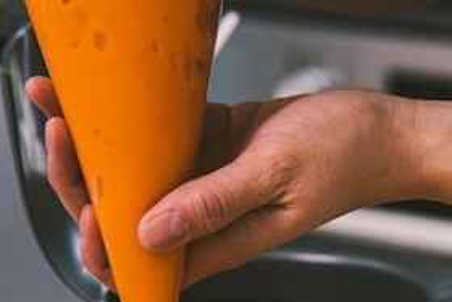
What depth does the camera see the oven knob @ column 307, row 81 at in centimetres? 133.2
In this picture, how far from the camera is the spot at pixel column 4, row 50 in centimetres? 86.0
distance the oven knob @ column 307, row 81 and the spot at pixel column 183, row 202
Measure in centimetres. 65.5
Report the point-to-point distance between the spot at pixel column 4, row 50 and the spot at pixel column 305, row 47. Measure in centimetres. 50.6
Estimate depth: the spot at pixel column 305, row 47. Measure in centimetres. 134.9
What is the depth value of the spot at pixel column 247, row 238 in centimetres? 73.6
what depth is the spot at pixel column 183, row 202 at
Measure in centimetres. 68.8
